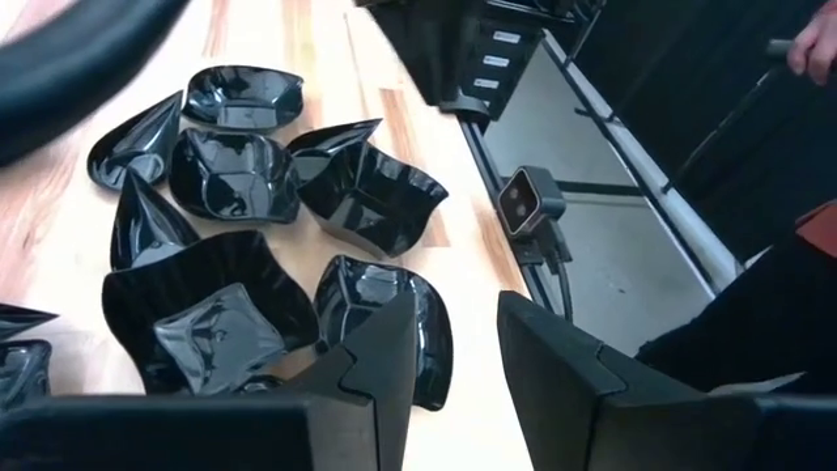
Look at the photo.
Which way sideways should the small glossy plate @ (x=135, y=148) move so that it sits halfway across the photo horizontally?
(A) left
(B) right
B
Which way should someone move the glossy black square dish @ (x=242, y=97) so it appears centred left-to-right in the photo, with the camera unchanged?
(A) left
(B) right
B
